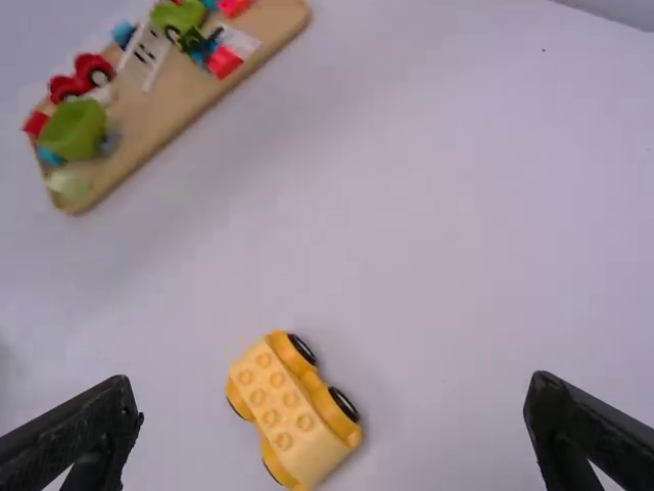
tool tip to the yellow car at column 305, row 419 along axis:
0.094 m
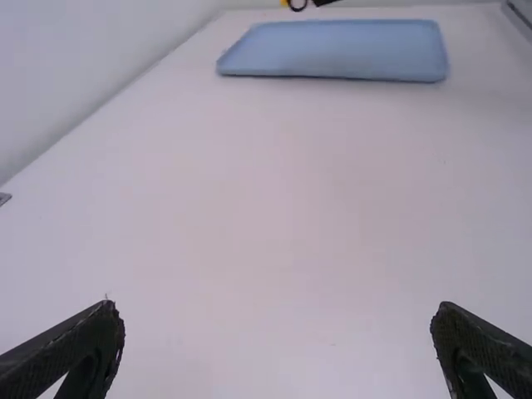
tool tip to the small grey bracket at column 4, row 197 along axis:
0.257 m
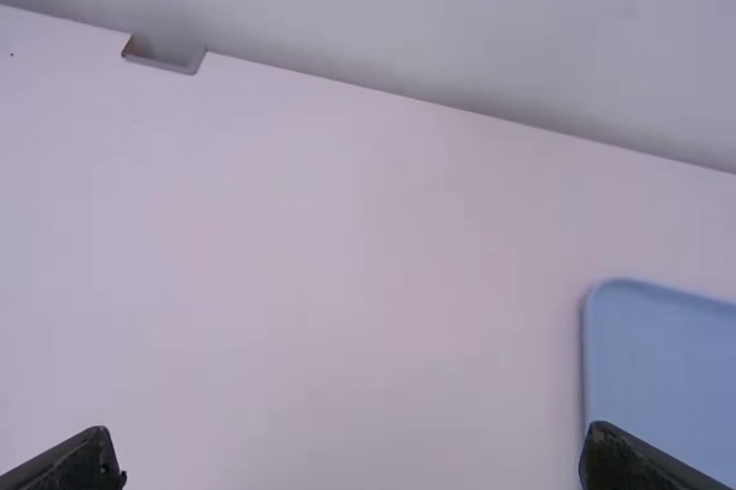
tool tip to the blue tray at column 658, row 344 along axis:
0.209 m
